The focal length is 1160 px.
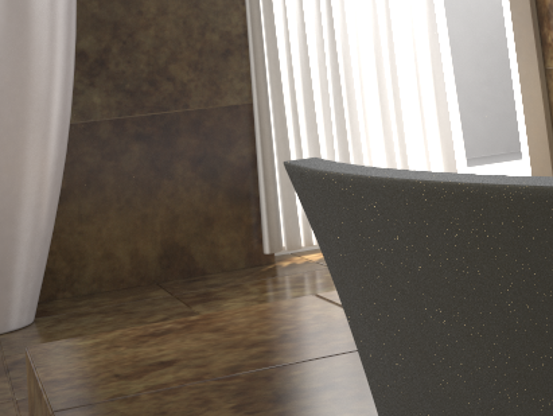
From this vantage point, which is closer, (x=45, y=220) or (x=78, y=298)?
(x=45, y=220)

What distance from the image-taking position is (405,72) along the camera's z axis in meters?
2.78

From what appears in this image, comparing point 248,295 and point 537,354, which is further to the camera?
point 248,295

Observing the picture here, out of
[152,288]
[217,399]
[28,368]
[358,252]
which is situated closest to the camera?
[358,252]

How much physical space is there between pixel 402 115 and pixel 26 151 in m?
0.94

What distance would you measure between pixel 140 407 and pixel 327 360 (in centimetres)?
18

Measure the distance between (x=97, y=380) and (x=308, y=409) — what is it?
0.93 ft

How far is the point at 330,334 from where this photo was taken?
1.24m

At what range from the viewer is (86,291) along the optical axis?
103 inches

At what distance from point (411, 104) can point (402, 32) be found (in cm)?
17

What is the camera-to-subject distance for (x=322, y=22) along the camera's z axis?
8.79 feet

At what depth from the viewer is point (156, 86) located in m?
2.63

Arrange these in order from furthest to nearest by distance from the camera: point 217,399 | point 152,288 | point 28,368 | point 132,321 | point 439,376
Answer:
1. point 152,288
2. point 132,321
3. point 28,368
4. point 217,399
5. point 439,376

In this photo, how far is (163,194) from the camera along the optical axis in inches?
105

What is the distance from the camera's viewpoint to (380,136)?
2.73 meters

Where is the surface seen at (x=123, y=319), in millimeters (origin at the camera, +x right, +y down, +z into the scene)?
(-272, 187, 2261)

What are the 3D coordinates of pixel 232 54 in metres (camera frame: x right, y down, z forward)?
(-0.10, -0.34, 2.67)

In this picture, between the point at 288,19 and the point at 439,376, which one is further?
the point at 288,19

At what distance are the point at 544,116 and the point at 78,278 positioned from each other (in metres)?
1.21

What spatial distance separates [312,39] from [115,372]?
1572 mm

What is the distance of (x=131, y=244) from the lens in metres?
2.64

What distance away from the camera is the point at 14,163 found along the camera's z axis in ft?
7.19

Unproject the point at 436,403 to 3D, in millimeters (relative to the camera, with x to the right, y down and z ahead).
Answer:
(62, 72, 479)
